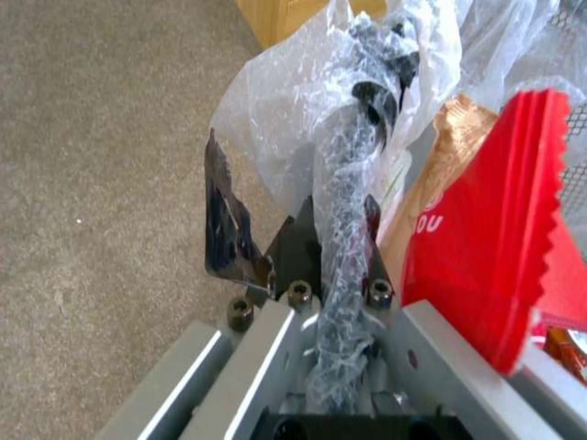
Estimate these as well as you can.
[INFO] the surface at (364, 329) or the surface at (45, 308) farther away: The surface at (45, 308)
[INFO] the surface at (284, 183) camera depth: 5.7 inches
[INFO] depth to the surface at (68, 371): 13.2 inches
